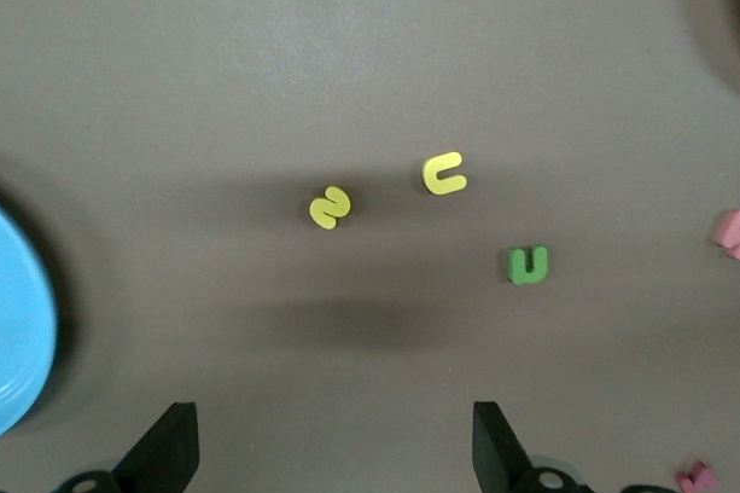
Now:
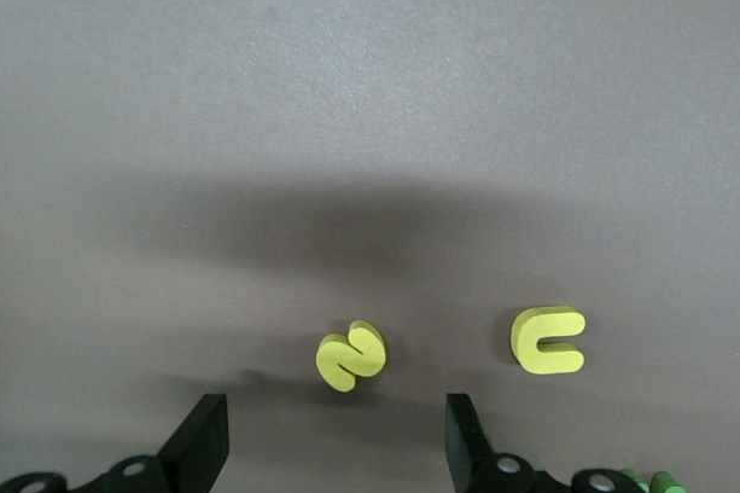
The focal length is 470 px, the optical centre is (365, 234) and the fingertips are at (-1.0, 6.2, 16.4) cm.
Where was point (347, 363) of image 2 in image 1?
[328, 210]
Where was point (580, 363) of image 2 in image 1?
[464, 182]
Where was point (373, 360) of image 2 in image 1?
[343, 206]
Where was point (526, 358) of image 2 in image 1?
[432, 185]
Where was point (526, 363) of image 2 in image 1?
[433, 189]
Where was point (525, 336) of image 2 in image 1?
[428, 172]
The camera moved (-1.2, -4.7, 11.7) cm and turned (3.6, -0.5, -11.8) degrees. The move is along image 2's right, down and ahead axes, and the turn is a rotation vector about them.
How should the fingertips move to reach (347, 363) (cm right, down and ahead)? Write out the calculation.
In image 1: (328, 210)
Lens distortion: small
Corrected for the turn = (328, 210) rotated by (-3.6, 0.5, 11.8) degrees = (335, 233)
Parallax in y = 233 - 363 = -130 px
Pixels from centre = 233 - 234 = -1 px
Depth = (focal length × move down - pixels from centre × move ahead) / parallax = (470 × (-4.7) - (-1) × 11.7) / (-130) = (-2209 - (-11.7)) / (-130) = -2197.3 / (-130) = 16.9 cm
Right of the camera = (x - centre x) × depth / focal length = (347 - 365) × 16.9 / 470 = -0.6 cm
Down from the camera = (y - centre y) × depth / focal length = (363 - 234) × 16.9 / 470 = 4.6 cm
Offset = (right, down, depth) - fingertips = (-0.6, 4.6, 16.9) - (-1.0, 6.2, 16.4) = (0.4, -1.6, 0.5) cm
Between the fingers? maybe
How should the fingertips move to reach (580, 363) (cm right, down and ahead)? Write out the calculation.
In image 1: (464, 182)
Lens distortion: small
Corrected for the turn = (464, 182) rotated by (-3.6, 0.5, 11.8) degrees = (473, 233)
Parallax in y = 233 - 363 = -130 px
Pixels from centre = 233 - 234 = -1 px
Depth = (focal length × move down - pixels from centre × move ahead) / parallax = (470 × (-4.7) - (-1) × 11.7) / (-130) = (-2209 - (-11.7)) / (-130) = -2197.3 / (-130) = 16.9 cm
Right of the camera = (x - centre x) × depth / focal length = (580 - 365) × 16.9 / 470 = 7.7 cm
Down from the camera = (y - centre y) × depth / focal length = (363 - 234) × 16.9 / 470 = 4.6 cm
Offset = (right, down, depth) - fingertips = (7.7, 4.6, 16.9) - (-1.0, 6.2, 16.4) = (8.7, -1.6, 0.5) cm
Between the fingers? no
